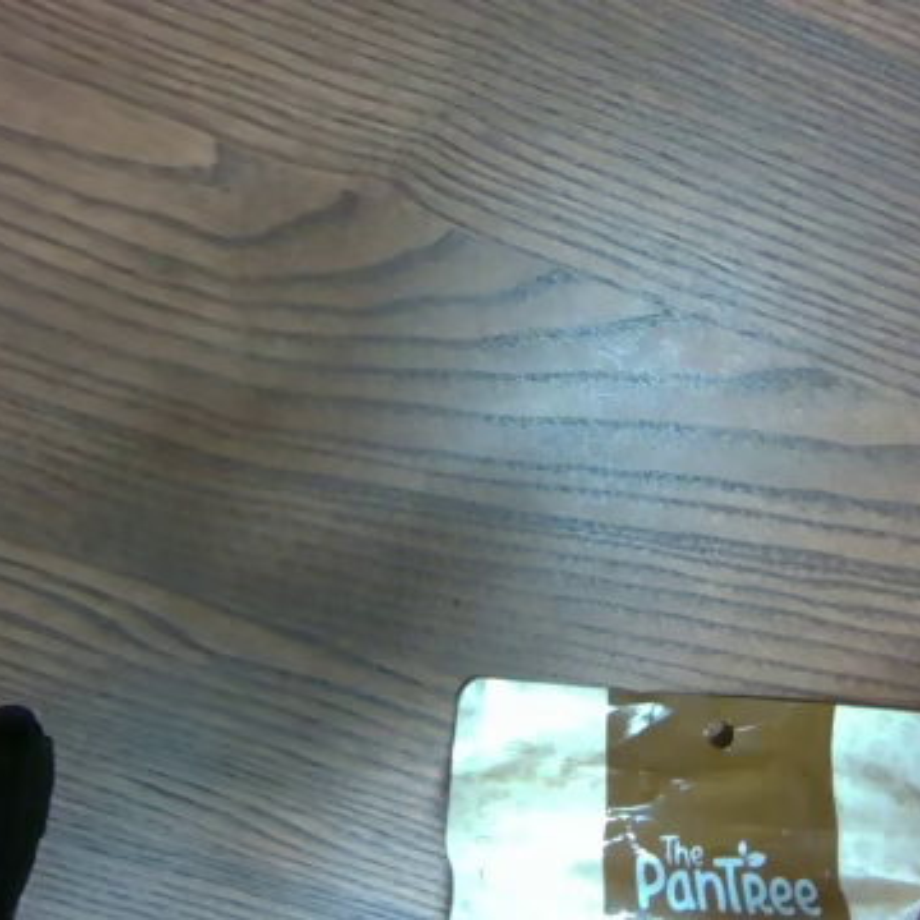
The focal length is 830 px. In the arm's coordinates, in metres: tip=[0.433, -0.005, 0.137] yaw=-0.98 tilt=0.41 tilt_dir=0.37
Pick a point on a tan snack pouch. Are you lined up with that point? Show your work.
Tan snack pouch: pixel (647, 803)
Where the gripper would land: (428, 549)
Error right in the image: about 0.067 m
Error up in the image: about -0.079 m
Image right, in the arm's axes = (cos(yaw), sin(yaw)) = (cos(-0.98), sin(-0.98)) = (0.557, -0.830)
Image up, in the arm's axes = (-sin(yaw), cos(yaw)) = (0.830, 0.557)
Move = error right * image right + error up * image up = 0.067 * (0.557, -0.830) + (-0.079) * (0.830, 0.557) = (-0.028, -0.100) m
Target = tip + move = (0.433, -0.005) + (-0.028, -0.100) = (0.405, -0.105) m
Distance to move = sqrt((-0.028)^2 + (-0.100)^2) = 0.104 m
Lined up (within 0.02 m)? 0.104 >= 0.02, so no
